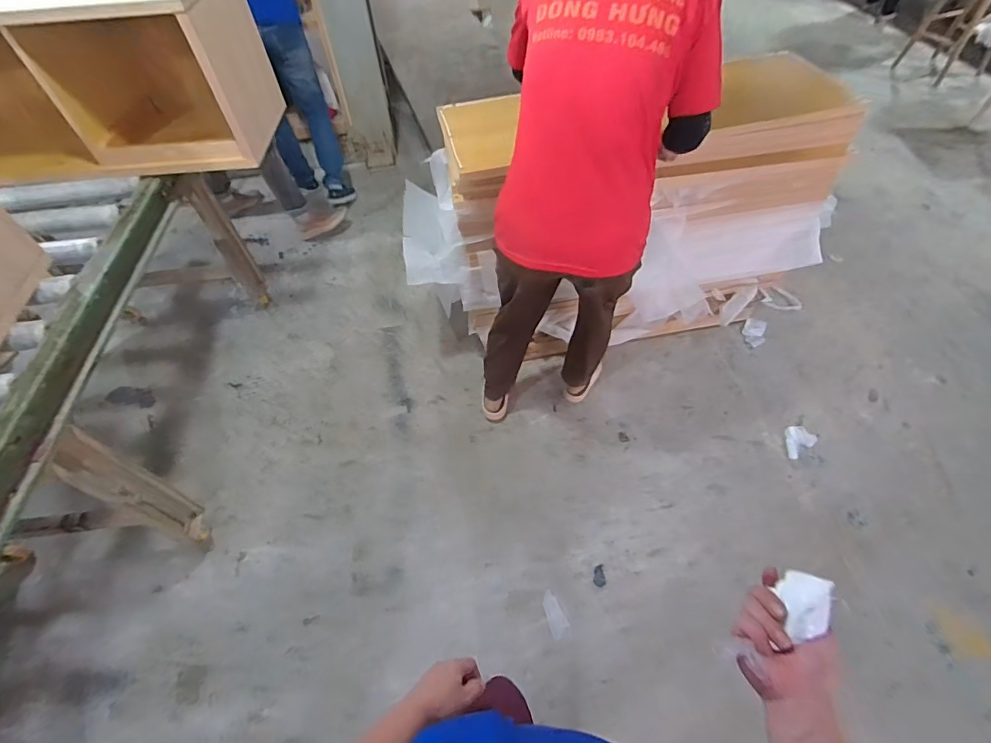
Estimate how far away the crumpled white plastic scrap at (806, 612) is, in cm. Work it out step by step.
Endpoints: (796, 570), (796, 644)
Physical size ≈ 7.2 cm
Size in pixels = 644 - 570 = 74 px
Focal length ≈ 470 px
Depth = focal length · physical size / size in pixels = 470 · 7.2 / 74 = 45.7 cm
